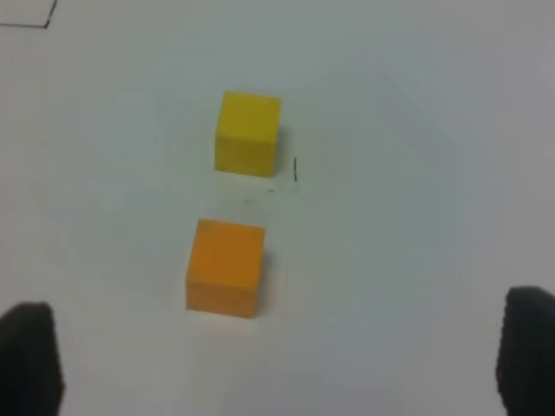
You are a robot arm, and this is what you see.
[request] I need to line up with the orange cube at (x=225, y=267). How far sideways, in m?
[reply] Left 0.011 meters.
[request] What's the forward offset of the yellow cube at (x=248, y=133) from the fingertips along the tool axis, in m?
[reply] Roughly 0.299 meters.
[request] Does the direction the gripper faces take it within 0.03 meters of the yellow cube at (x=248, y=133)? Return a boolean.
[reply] False
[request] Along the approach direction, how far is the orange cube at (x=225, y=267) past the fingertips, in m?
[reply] Roughly 0.214 meters.
